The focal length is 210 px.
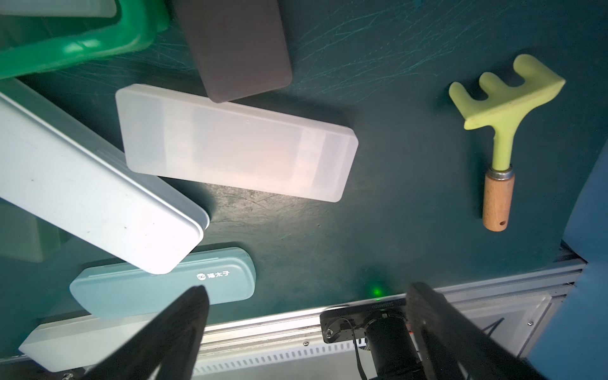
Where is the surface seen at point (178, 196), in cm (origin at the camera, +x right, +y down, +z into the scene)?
(-12.8, 1.4, 21.7)

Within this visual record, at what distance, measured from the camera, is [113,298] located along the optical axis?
0.265m

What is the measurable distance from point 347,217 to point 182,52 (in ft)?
0.723

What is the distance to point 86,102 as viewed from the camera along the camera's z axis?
18.2 centimetres

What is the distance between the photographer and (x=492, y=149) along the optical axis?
0.231 meters

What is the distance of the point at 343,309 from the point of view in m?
0.344

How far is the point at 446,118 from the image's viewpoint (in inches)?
8.30

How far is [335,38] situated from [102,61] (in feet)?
0.618

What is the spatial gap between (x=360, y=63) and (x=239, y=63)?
100mm

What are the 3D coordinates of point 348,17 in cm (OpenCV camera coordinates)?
(3.5, -12.0, 16.8)

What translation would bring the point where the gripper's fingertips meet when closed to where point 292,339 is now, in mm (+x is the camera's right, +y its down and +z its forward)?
(-19, 201, 269)

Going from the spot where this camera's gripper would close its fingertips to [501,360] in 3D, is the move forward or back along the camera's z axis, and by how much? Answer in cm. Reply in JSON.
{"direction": "back", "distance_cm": 3.8}

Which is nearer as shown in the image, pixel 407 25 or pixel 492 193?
pixel 407 25

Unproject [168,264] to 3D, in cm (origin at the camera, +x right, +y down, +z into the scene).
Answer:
(-14.8, 8.5, 23.4)

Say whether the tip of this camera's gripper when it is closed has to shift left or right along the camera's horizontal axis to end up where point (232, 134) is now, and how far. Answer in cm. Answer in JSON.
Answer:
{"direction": "left", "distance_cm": 6.2}

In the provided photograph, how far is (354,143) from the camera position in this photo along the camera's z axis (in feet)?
0.631

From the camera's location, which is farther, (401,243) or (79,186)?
(401,243)

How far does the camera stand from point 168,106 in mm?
168

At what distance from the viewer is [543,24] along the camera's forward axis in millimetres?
180

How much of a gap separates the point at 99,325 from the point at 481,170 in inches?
20.52

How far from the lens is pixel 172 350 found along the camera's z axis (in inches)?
2.97

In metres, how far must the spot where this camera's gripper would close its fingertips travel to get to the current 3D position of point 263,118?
0.136

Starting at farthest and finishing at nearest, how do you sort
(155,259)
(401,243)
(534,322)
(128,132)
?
(534,322), (401,243), (155,259), (128,132)

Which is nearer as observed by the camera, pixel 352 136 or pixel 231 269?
pixel 352 136

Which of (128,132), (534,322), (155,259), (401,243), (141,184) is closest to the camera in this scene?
(128,132)

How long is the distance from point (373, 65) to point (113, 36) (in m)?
0.178

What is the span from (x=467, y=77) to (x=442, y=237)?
0.184m
